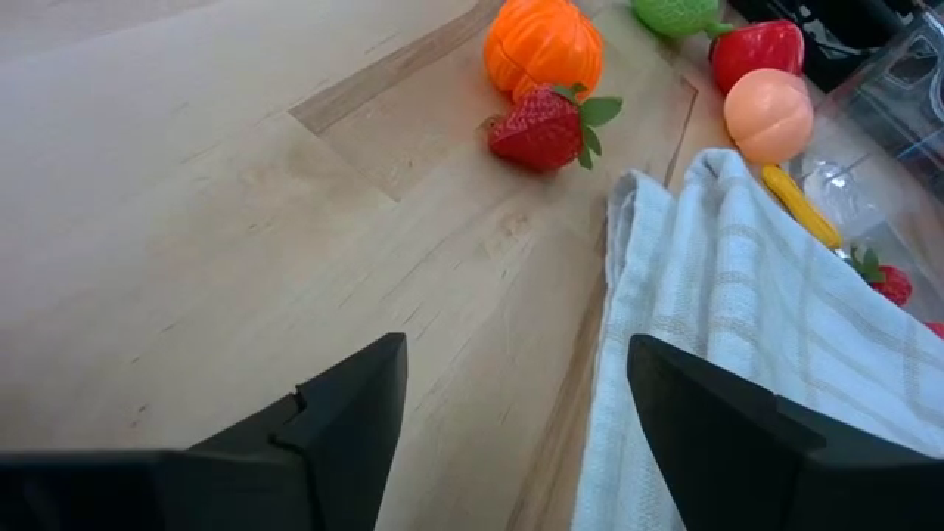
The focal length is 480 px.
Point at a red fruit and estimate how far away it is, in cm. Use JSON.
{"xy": [896, 286], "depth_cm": 25.9}
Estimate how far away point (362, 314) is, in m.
0.13
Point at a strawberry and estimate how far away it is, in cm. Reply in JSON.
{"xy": [542, 137], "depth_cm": 17.5}
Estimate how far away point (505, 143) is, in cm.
17.7
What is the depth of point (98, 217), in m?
0.11
